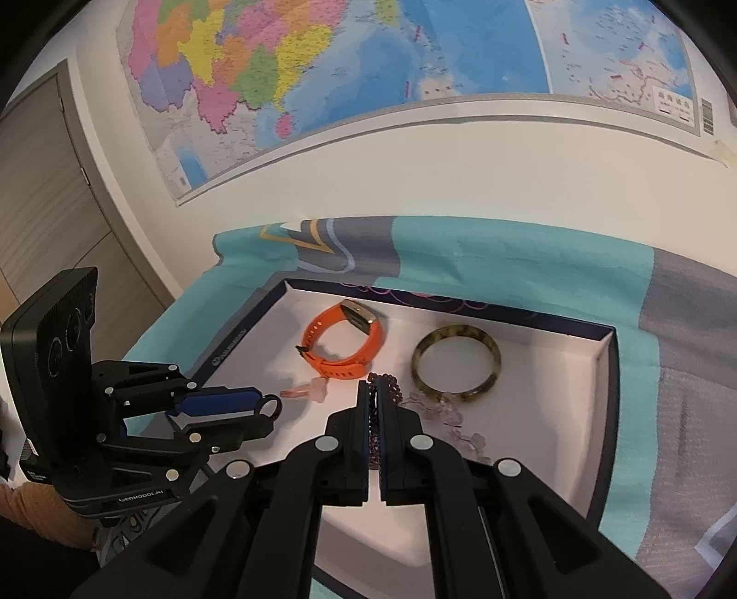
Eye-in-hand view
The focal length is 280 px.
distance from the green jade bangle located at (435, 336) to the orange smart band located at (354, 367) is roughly 2.5 inches
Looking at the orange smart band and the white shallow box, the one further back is the orange smart band.
